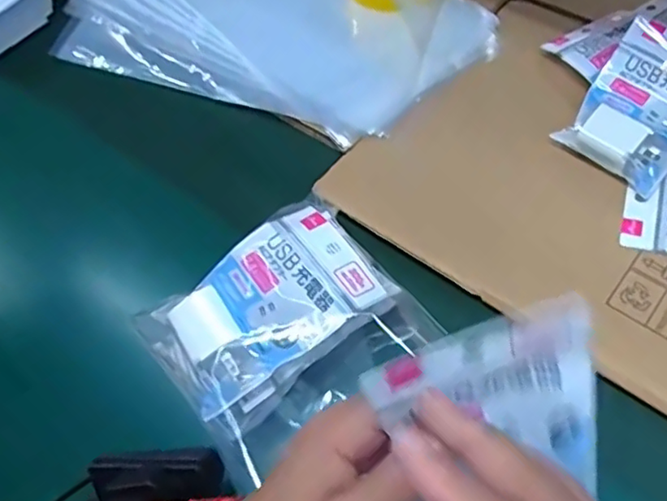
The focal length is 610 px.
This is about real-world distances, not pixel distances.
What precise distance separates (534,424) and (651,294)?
199mm

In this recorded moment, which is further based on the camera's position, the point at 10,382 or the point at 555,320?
the point at 10,382

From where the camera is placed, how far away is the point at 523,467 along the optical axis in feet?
0.642

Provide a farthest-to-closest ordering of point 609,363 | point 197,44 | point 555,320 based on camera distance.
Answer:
point 197,44 > point 609,363 > point 555,320

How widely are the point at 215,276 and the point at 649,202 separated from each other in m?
0.328

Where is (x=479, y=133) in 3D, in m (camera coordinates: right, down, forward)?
(0.123, -0.098, 0.503)

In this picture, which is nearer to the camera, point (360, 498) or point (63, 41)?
point (360, 498)

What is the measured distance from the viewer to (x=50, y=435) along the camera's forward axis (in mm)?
685

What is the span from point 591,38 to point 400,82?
180mm

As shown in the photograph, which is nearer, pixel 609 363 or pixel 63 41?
pixel 609 363

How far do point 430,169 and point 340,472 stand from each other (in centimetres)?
28.3

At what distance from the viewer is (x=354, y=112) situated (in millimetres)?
530

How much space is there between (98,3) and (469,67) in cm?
41.0

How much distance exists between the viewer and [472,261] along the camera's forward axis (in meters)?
0.444

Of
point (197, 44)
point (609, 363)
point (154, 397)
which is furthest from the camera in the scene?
point (154, 397)

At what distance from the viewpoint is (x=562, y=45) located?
0.532m

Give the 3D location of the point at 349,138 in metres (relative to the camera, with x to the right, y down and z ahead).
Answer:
(0.015, -0.094, 0.516)

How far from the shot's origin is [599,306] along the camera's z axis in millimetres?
408

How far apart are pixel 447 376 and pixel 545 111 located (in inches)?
13.53

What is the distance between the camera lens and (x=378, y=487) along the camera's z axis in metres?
0.267

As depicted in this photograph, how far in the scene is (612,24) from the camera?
1.799 feet

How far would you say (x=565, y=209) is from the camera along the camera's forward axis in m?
0.459

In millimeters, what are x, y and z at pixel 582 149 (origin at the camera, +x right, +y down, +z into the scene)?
(200, -81, 472)
